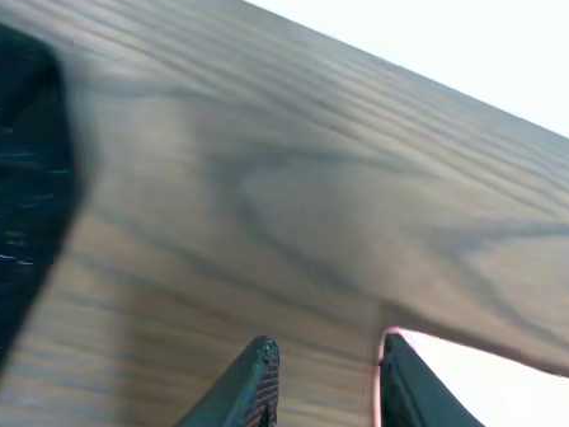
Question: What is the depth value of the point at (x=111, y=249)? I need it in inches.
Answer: 6.0

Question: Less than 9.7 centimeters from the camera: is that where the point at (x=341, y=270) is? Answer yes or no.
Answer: no

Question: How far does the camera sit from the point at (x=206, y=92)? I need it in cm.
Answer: 18.7

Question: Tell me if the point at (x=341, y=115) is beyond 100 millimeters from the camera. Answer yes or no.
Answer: yes

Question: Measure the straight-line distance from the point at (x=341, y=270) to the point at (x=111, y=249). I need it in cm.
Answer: 8.9

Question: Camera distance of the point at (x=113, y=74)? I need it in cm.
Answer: 17.8

